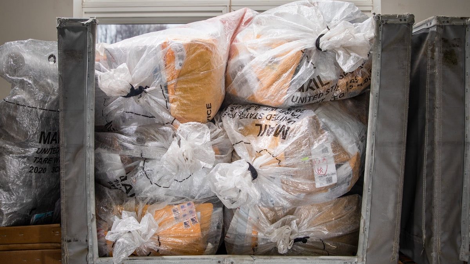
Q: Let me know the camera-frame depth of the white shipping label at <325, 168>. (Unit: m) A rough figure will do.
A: approx. 1.3 m
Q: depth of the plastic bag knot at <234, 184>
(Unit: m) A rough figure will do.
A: approx. 1.2 m
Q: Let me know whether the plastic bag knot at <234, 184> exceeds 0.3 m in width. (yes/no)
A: no
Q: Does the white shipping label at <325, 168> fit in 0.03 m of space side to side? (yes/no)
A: no
